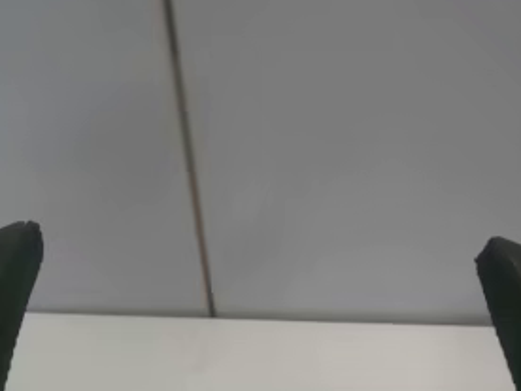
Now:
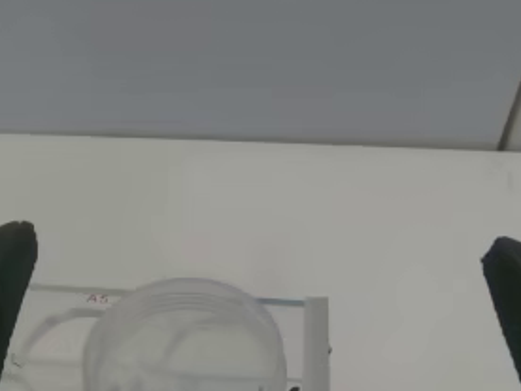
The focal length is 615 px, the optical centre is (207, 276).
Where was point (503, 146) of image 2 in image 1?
[212, 312]
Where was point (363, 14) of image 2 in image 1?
[45, 225]
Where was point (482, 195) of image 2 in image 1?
[177, 368]
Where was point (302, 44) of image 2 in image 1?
hidden
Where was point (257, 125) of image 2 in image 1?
out of view
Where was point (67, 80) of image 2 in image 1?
out of view
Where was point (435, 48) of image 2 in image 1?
[117, 247]
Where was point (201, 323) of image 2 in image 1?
out of view
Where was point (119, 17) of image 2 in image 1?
out of view
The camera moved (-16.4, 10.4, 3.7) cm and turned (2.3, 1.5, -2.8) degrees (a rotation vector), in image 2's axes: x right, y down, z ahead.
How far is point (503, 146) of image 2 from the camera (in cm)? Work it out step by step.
In image 1: (212, 312)
Lens distortion: small
Without the rotation = (212, 312) rotated by (-2.3, -1.5, 2.8) degrees = (194, 337)
Parallax in x = 194 - 503 = -309 px
Pixels from centre = 194 - 207 = -13 px
Depth = (focal length * move right - pixels from centre * move ahead) / parallax = (615 * (-16.4) - (-13) * 3.7) / (-309) = (-10086 - (-48.1)) / (-309) = -10037.9 / (-309) = 32.5 cm
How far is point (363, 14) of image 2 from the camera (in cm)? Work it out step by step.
In image 1: (45, 225)
Lens distortion: small
Without the rotation = (45, 225) rotated by (-2.3, -1.5, 2.8) degrees = (30, 241)
Parallax in x = 30 - 363 = -333 px
Pixels from centre = 30 - 207 = -177 px
Depth = (focal length * move right - pixels from centre * move ahead) / parallax = (615 * (-16.4) - (-177) * 3.7) / (-333) = (-10086 - (-654.9)) / (-333) = -9431.1 / (-333) = 28.3 cm
